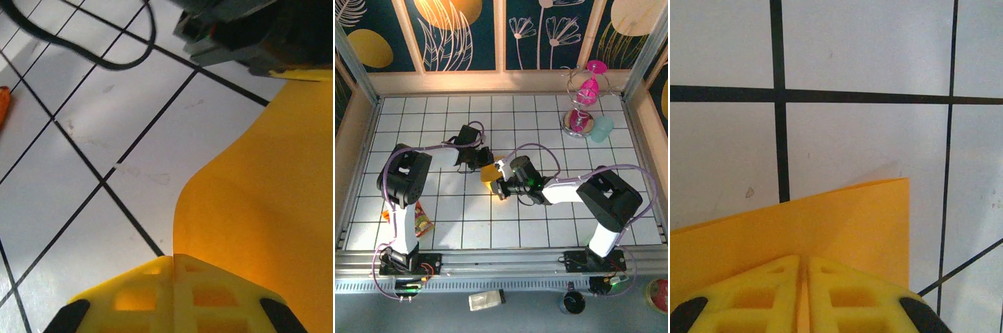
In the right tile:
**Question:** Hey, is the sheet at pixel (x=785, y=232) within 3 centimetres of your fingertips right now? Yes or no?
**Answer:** yes

